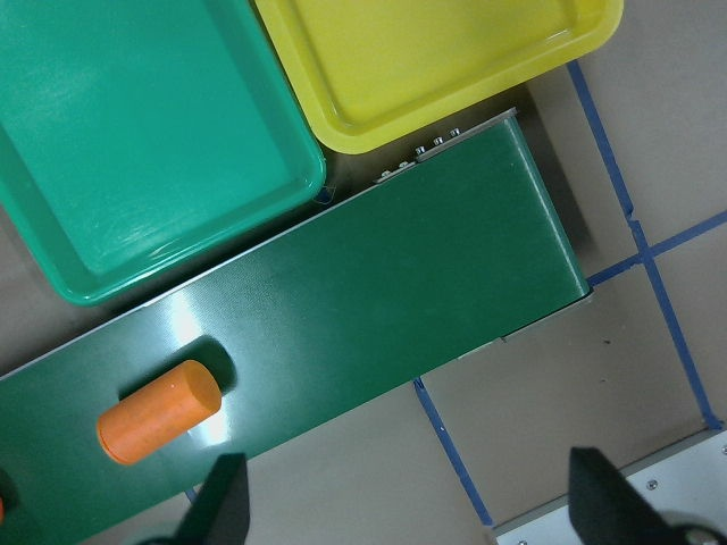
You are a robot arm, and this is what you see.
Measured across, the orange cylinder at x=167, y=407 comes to 45 mm.
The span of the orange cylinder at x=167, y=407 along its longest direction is 96 mm.
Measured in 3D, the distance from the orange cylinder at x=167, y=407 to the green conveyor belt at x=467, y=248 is 254 mm.
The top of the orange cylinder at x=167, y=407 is 94 mm above the table.
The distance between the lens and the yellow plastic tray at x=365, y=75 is 438 mm.
